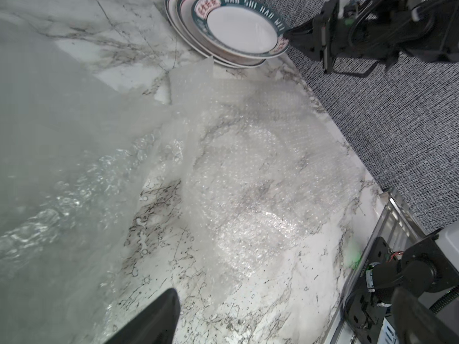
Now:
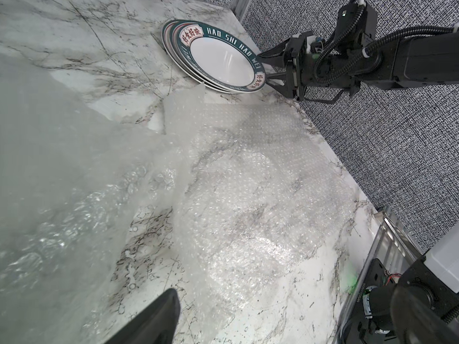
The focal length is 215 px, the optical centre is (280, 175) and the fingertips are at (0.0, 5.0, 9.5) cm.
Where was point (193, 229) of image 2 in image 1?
[201, 200]
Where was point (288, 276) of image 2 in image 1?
[293, 250]
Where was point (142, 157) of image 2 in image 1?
[150, 126]
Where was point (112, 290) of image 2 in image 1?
[126, 254]
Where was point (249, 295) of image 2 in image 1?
[256, 265]
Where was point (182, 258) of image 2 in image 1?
[191, 227]
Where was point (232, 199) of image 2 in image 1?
[238, 173]
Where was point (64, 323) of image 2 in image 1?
[82, 279]
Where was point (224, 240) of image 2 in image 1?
[231, 212]
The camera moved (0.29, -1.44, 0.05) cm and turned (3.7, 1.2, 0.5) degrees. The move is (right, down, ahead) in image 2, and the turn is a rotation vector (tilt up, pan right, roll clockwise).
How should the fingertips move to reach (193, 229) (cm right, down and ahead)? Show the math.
Same point in image 1: (201, 200)
Lens distortion: small, but non-square pixels can throw off triangulation
Estimated depth ≈ 27.0 cm
Right of the camera ≈ -10.9 cm
Down from the camera ≈ 6.3 cm
From the fingertips = (right, down, depth) - fingertips = (-10.9, 6.3, 27.0) - (0.0, 5.0, 9.5) = (-10.9, 1.3, 17.5) cm
Would the fingertips close on that exact spot? no
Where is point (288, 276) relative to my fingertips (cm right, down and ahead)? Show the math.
Same point in image 1: (293, 250)
Lens distortion: small, but non-square pixels can throw off triangulation
Estimated depth ≈ 32.0 cm
Right of the camera ≈ 1.2 cm
Down from the camera ≈ 14.1 cm
From the fingertips = (right, down, depth) - fingertips = (1.2, 14.1, 32.0) - (0.0, 5.0, 9.5) = (1.2, 9.1, 22.5) cm
Would the fingertips close on that exact spot? no
